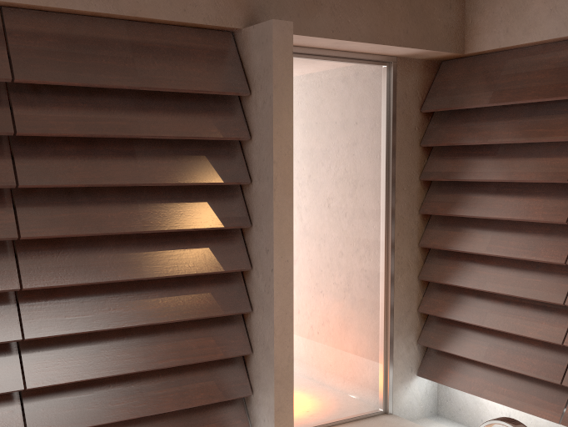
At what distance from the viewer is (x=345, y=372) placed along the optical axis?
402 centimetres

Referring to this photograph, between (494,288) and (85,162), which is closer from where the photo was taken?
(85,162)

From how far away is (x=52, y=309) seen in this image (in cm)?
283

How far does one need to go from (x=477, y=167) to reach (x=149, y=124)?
1.79 meters

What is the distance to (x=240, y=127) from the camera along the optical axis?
126 inches

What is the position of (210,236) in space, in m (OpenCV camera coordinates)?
(-0.32, 0.10, 3.22)

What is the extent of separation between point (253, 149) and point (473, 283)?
57.6 inches

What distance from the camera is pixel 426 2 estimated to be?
3815mm

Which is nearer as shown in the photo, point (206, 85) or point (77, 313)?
point (77, 313)

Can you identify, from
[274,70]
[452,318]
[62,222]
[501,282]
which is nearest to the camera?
[62,222]

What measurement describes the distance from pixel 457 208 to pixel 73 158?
2075 mm

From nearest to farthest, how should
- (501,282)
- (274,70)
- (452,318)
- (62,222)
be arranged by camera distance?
(62,222) → (274,70) → (501,282) → (452,318)

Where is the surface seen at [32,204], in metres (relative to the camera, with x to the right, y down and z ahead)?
(-0.95, -0.03, 2.79)

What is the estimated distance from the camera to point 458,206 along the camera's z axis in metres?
3.97

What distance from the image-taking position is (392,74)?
4052 mm

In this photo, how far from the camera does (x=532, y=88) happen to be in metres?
3.55

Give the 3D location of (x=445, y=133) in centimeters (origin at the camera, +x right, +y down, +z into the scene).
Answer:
(88, -43, 405)

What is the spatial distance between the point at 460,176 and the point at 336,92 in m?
0.79

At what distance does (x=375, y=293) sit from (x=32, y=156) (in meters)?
2.07

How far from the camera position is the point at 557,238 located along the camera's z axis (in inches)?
137

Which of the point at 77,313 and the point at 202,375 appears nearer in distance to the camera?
the point at 77,313

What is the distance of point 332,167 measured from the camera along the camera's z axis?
3.90m

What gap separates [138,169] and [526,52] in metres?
2.04
